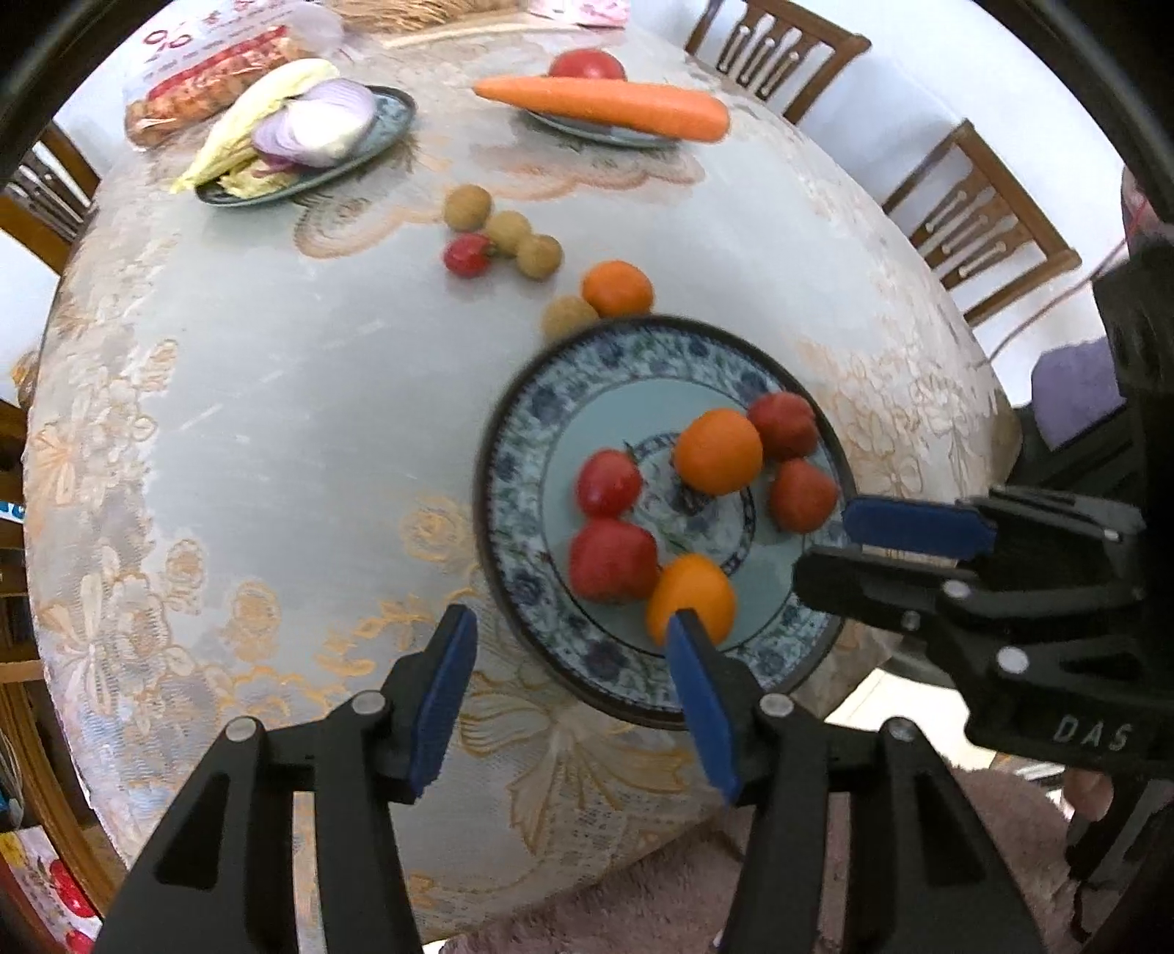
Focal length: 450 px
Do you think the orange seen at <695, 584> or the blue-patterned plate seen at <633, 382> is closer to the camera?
the orange
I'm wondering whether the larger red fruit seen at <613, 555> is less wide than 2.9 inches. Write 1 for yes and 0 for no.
1
